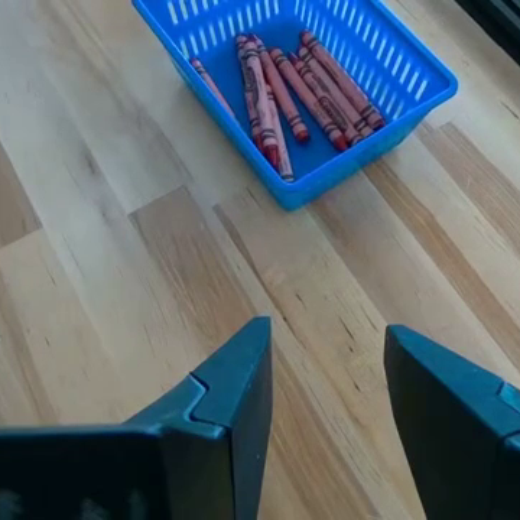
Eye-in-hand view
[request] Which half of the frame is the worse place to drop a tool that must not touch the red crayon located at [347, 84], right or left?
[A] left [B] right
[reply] [B] right
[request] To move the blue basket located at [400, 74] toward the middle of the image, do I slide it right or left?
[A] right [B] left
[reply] [B] left
